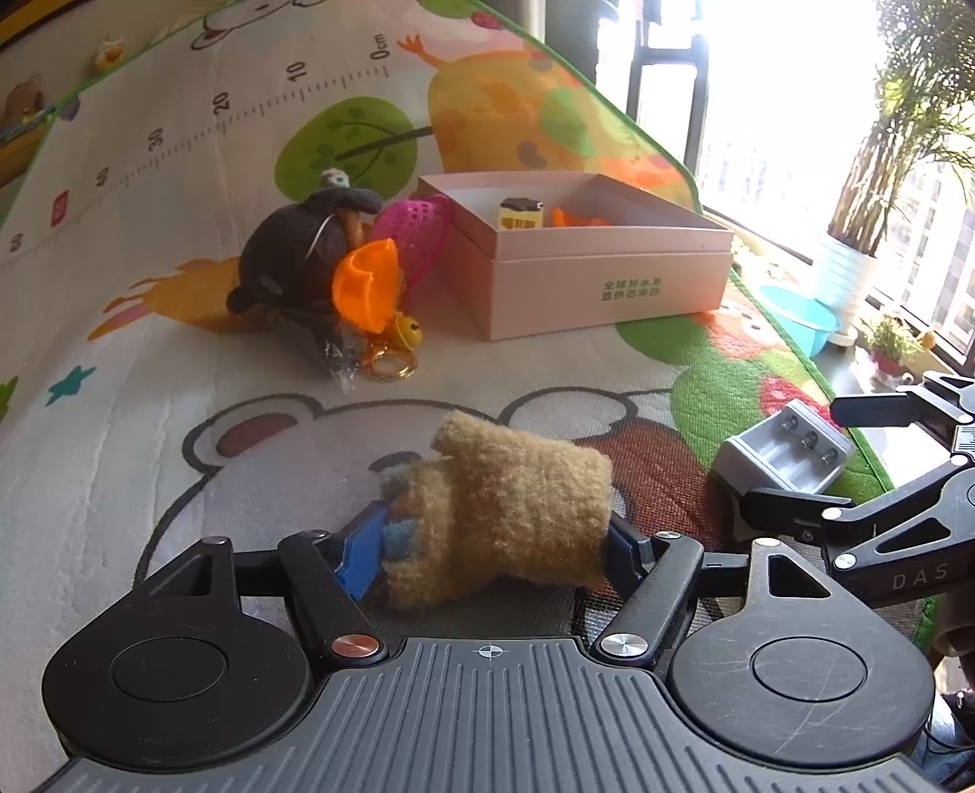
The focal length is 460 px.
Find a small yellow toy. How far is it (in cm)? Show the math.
Pixel: (521, 214)
Edges: (498, 214), (543, 214)
Size in the image = 543 - 498 = 45 px
True size: about 4.0 cm
Depth = focal length * true size / size in the image = 460 * 4.0 / 45 = 40.9 cm
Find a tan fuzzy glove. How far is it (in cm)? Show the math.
Pixel: (517, 505)
Edges: (390, 510), (611, 514)
Size in the image = sqrt((611 - 390)^2 + (514 - 510)^2) = 221 px
True size: about 6.5 cm
Depth = focal length * true size / size in the image = 460 * 6.5 / 221 = 13.5 cm
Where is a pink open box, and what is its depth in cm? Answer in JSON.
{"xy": [609, 287], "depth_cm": 27.2}
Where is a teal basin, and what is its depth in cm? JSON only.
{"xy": [799, 318], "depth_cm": 130.3}
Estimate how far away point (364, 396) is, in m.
0.224
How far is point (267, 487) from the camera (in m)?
0.173
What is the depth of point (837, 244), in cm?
123.6
